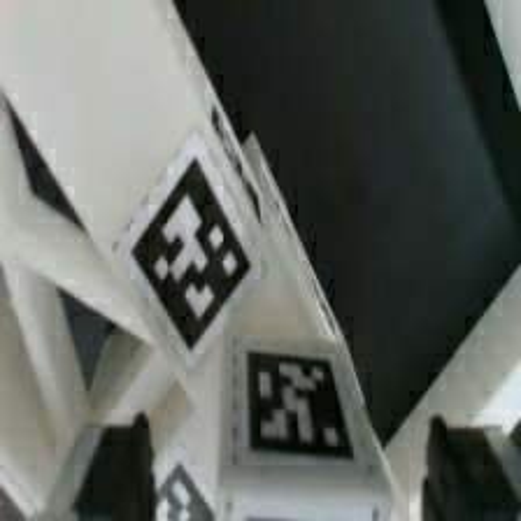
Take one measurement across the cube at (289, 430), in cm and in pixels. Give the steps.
Real size ≈ 2.7 cm
Edges: (222, 430), (370, 430)
Size in the image = 370 - 222 = 148 px
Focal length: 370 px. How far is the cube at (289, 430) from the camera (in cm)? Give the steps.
Distance from the camera = focal length · real size / size in the image = 370 · 2.7 / 148 = 6.8 cm
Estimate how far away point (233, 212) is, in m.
0.087
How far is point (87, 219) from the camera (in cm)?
8.5
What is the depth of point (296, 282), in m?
0.096
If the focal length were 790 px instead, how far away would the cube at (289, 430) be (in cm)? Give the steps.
Distance from the camera = focal length · real size / size in the image = 790 · 2.7 / 148 = 14.4 cm
